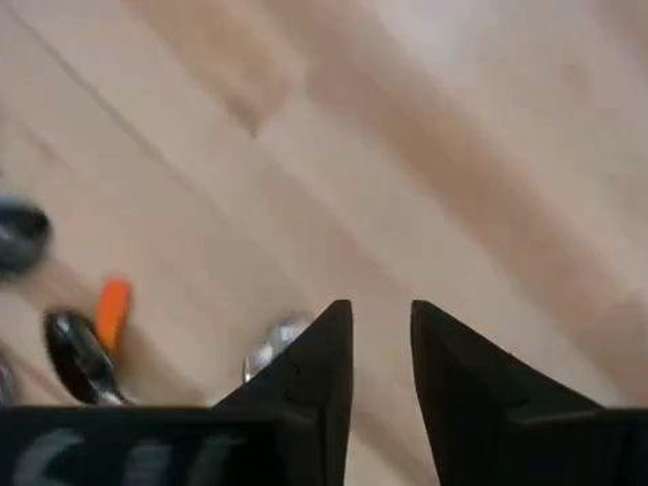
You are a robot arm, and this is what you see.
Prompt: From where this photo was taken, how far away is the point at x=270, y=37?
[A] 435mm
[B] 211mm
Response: B

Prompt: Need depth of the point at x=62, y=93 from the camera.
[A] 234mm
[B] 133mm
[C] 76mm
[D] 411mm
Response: A

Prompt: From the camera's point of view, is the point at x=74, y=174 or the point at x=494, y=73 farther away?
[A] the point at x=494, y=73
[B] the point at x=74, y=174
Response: B

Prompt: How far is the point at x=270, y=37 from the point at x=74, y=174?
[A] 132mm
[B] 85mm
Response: A

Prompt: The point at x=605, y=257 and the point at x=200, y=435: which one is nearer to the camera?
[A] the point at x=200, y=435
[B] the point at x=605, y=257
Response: A

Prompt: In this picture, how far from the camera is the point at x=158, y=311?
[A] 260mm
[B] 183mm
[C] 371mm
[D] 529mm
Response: A

